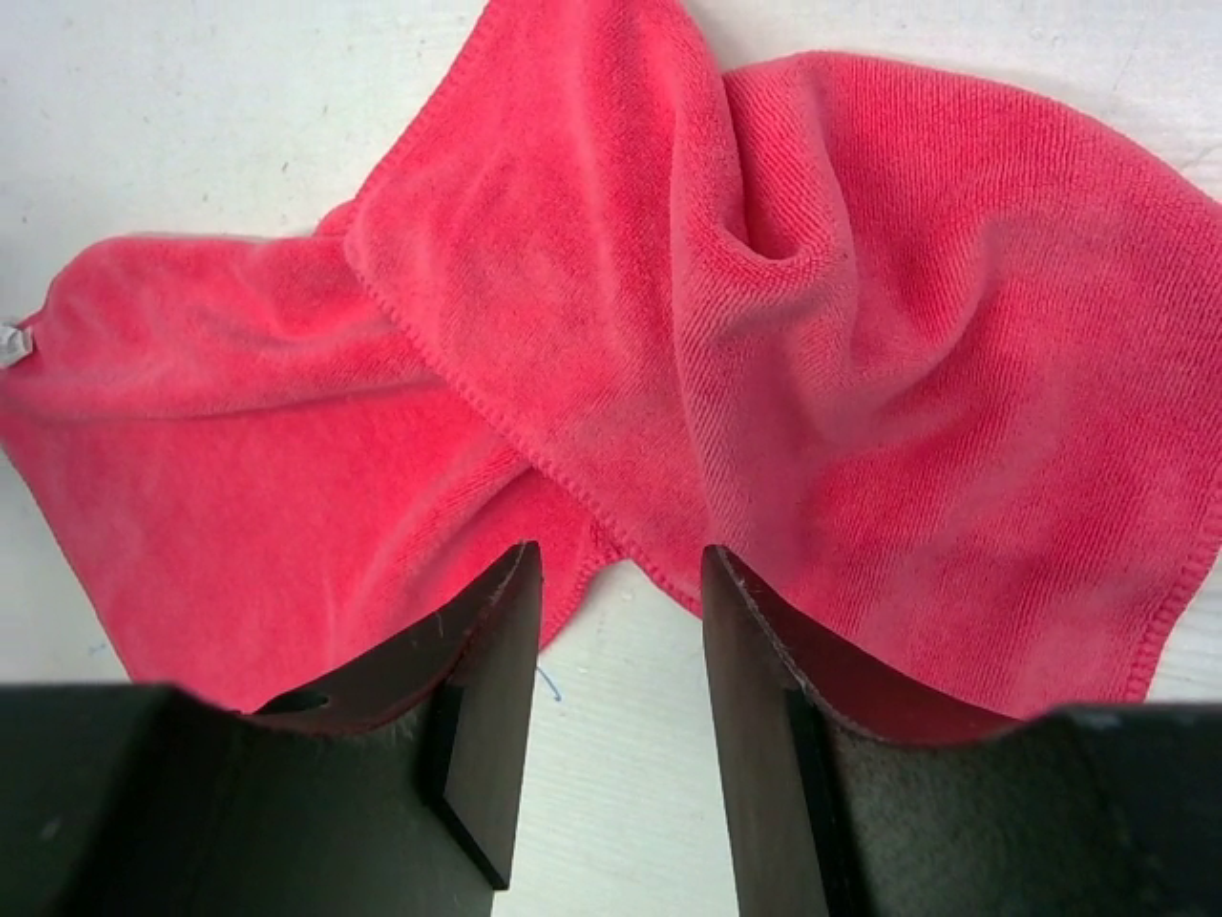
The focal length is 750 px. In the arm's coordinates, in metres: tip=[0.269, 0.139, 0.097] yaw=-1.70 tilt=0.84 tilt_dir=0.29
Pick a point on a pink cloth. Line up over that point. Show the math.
Pink cloth: pixel (863, 323)
Where the gripper would land: (713, 509)
Offset right in the picture ~ 0.037 m
Offset up in the picture ~ 0.048 m
Picture right, in the arm's axes = (cos(yaw), sin(yaw)) = (cos(-1.70), sin(-1.70)) = (-0.129, -0.992)
Picture up, in the arm's axes = (-sin(yaw), cos(yaw)) = (0.992, -0.129)
Move = offset right * picture right + offset up * picture up = 0.037 * (-0.129, -0.992) + 0.048 * (0.992, -0.129) = (0.043, -0.043) m
Goal = tip + move = (0.269, 0.139) + (0.043, -0.043) = (0.312, 0.096) m
Distance to move = sqrt(0.043**2 + (-0.043)**2) = 0.061 m
Lined up before moving (within 0.02 m)? 0.061 >= 0.02, so no
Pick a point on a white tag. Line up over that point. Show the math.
White tag: pixel (14, 339)
Where the gripper would land: (713, 509)
Offset right in the picture ~ -0.345 m
Offset up in the picture ~ 0.053 m
Picture right, in the arm's axes = (cos(yaw), sin(yaw)) = (cos(-1.70), sin(-1.70)) = (-0.129, -0.992)
Picture up, in the arm's axes = (-sin(yaw), cos(yaw)) = (0.992, -0.129)
Move = offset right * picture right + offset up * picture up = -0.345 * (-0.129, -0.992) + 0.053 * (0.992, -0.129) = (0.097, 0.335) m
Goal = tip + move = (0.269, 0.139) + (0.097, 0.335) = (0.366, 0.474) m
Distance to move = sqrt(0.097**2 + 0.335**2) = 0.349 m
Lined up before moving (within 0.02 m)? 0.349 >= 0.02, so no
